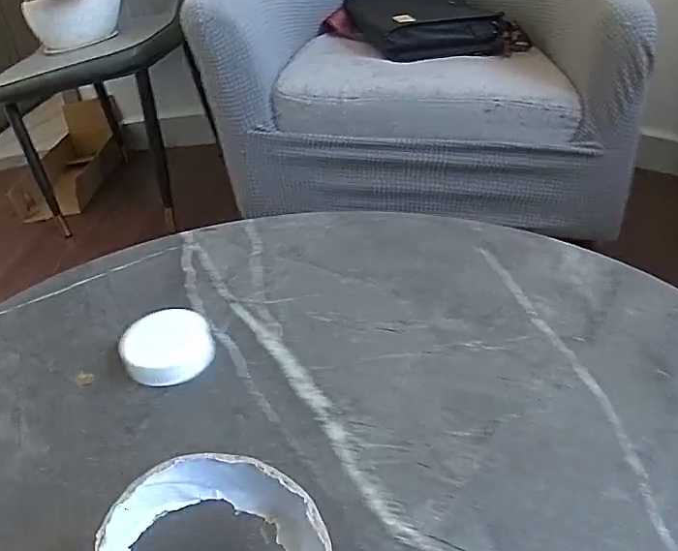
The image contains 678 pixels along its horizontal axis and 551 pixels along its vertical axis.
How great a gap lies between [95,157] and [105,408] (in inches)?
58.15

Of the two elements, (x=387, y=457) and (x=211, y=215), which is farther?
(x=211, y=215)

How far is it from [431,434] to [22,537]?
12.9cm

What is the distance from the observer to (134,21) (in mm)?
1283

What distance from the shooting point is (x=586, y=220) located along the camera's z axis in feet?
3.096

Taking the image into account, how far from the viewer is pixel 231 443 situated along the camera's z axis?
6.80 inches

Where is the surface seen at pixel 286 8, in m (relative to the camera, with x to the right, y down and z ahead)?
(-0.070, -0.488, 0.998)

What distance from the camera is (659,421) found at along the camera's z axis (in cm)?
17.0

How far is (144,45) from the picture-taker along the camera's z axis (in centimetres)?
108.6

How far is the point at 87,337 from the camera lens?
8.65 inches

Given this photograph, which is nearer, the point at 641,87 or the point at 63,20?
the point at 641,87

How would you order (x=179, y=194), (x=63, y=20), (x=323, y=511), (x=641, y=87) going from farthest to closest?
1. (x=179, y=194)
2. (x=63, y=20)
3. (x=641, y=87)
4. (x=323, y=511)

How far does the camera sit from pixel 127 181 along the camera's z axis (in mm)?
1555

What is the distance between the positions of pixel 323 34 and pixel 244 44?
36.6 cm

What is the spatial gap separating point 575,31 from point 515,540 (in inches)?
35.39

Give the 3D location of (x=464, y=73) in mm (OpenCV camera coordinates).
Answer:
(210, -332, 912)

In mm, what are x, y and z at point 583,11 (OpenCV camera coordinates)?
(383, -420, 794)

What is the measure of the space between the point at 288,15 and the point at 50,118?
1.615 m

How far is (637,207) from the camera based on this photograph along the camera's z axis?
1.281 meters

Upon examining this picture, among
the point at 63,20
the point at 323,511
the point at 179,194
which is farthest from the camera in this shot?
the point at 179,194

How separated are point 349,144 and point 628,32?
466 millimetres

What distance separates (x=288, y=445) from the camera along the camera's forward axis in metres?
0.171

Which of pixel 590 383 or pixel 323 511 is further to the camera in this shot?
pixel 590 383
